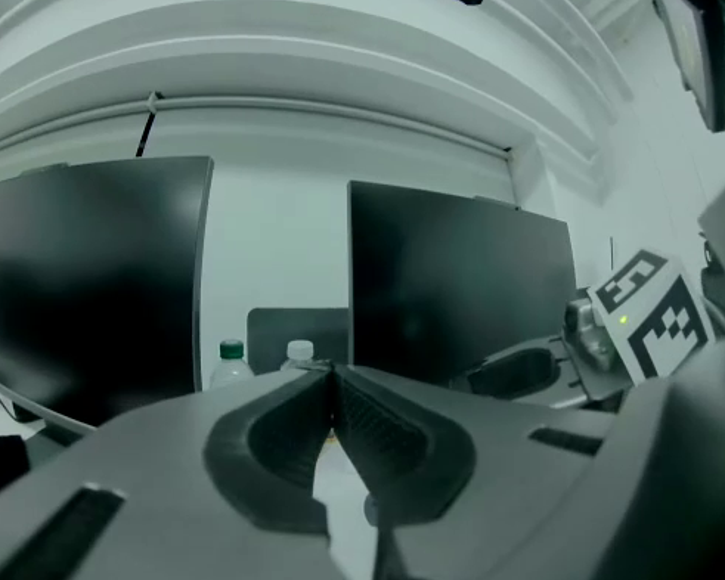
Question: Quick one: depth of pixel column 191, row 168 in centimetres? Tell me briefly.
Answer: The depth of pixel column 191, row 168 is 16.1 cm.

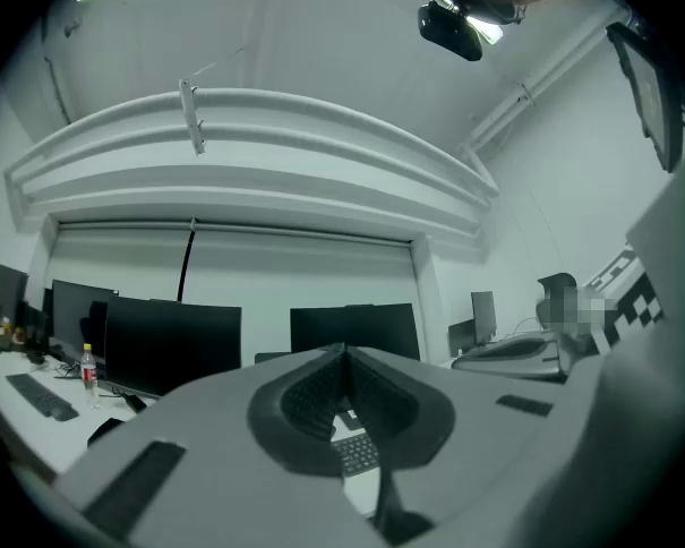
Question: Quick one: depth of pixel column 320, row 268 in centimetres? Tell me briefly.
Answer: The depth of pixel column 320, row 268 is 115.3 cm.

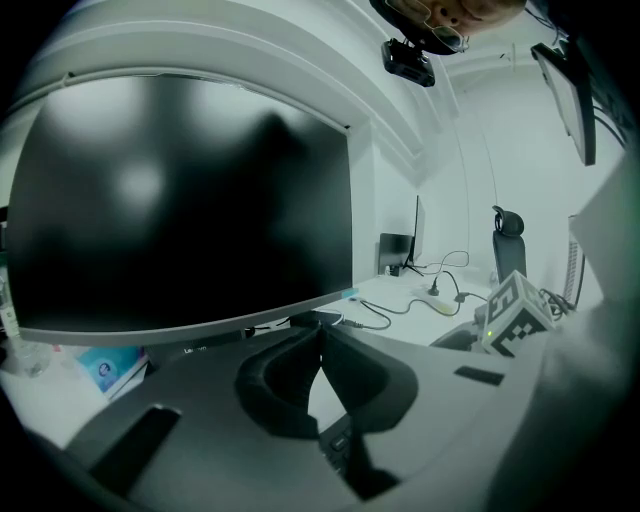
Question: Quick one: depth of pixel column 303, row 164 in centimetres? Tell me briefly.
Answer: The depth of pixel column 303, row 164 is 19.4 cm.

